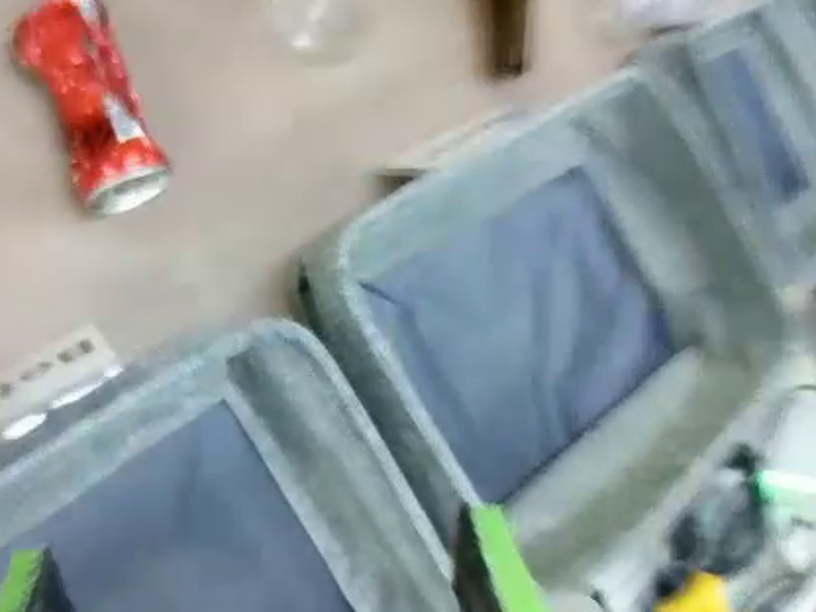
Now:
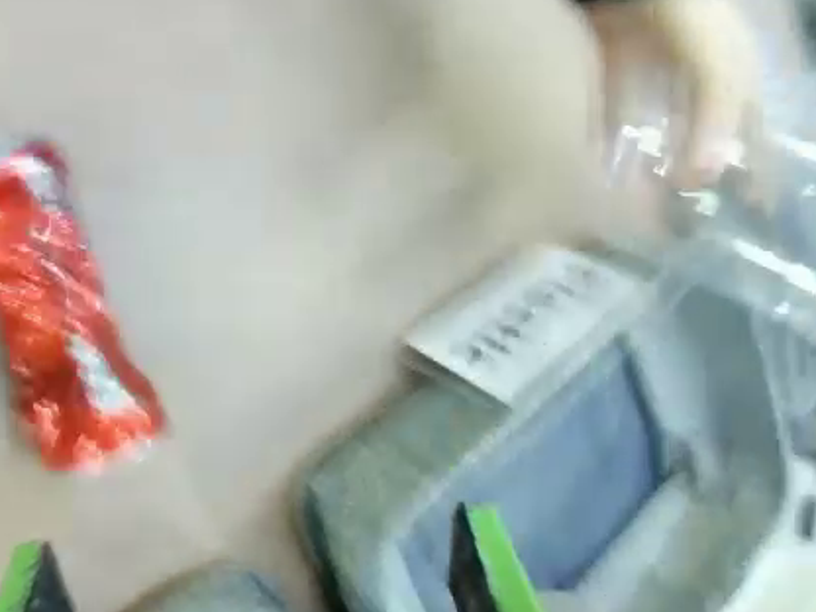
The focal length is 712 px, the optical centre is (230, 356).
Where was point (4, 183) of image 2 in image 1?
[65, 5]
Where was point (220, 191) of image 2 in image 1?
[226, 50]
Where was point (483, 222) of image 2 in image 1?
[451, 92]
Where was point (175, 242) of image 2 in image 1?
[191, 80]
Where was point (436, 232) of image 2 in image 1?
[407, 94]
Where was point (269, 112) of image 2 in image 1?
[263, 3]
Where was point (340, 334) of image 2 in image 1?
[326, 158]
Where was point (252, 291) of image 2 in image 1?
[251, 118]
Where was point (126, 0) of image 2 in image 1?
out of view
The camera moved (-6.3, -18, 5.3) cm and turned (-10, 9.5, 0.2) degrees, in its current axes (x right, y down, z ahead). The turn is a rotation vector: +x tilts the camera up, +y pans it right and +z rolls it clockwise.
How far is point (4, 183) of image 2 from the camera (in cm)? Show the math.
Same point in image 1: (65, 5)
Lens distortion: too large to triangulate
Depth by eye ≈ 22.9 cm
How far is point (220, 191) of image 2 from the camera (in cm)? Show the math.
Same point in image 1: (226, 50)
Lens distortion: too large to triangulate
Depth by eye ≈ 30.9 cm
